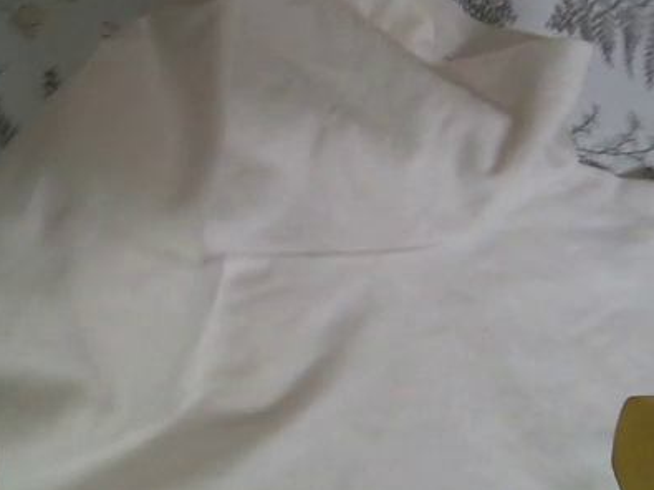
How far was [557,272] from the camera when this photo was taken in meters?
0.279

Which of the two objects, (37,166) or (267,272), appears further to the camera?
(267,272)

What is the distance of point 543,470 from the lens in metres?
0.269

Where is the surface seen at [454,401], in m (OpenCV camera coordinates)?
(0.048, 0.059, 0.254)

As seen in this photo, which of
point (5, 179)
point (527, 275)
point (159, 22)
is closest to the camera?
point (5, 179)

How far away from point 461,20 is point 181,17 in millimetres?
119

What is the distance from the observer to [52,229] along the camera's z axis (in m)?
0.199

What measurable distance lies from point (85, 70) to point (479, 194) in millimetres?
158

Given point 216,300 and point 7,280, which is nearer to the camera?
point 7,280

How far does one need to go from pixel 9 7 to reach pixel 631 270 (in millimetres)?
272

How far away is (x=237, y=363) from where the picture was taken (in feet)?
0.725

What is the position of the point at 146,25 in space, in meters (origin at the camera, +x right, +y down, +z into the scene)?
(-0.062, -0.076, 0.214)

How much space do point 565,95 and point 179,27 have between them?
0.480 ft

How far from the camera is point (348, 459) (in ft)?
0.771

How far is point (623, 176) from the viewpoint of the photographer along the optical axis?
29.9cm

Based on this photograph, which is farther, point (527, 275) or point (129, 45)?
point (527, 275)

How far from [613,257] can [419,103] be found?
0.374 feet

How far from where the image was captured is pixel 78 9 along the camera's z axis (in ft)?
0.677

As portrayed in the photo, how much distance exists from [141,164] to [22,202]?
0.039m

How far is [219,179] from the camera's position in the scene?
222 millimetres

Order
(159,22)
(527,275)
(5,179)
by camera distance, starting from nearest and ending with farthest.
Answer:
1. (5,179)
2. (159,22)
3. (527,275)

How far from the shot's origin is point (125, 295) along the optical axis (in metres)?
0.207

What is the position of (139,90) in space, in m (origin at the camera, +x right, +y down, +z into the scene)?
(-0.063, -0.052, 0.211)
